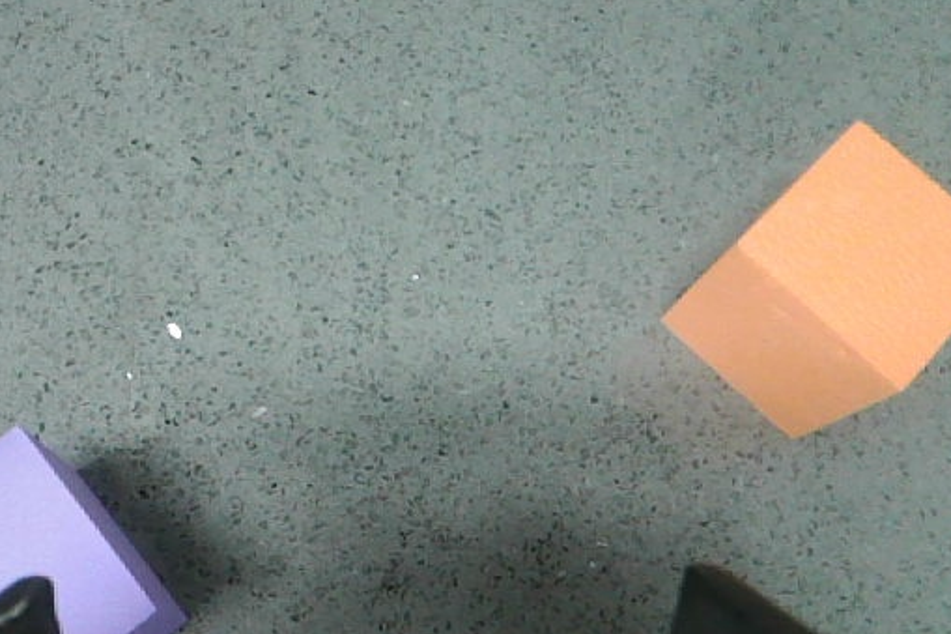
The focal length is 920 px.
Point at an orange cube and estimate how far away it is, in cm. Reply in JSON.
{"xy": [841, 294], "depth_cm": 26.0}
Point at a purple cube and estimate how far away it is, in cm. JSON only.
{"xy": [10, 515], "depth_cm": 22.9}
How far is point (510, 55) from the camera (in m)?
0.346
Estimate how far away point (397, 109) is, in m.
0.337
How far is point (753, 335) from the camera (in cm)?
28.6
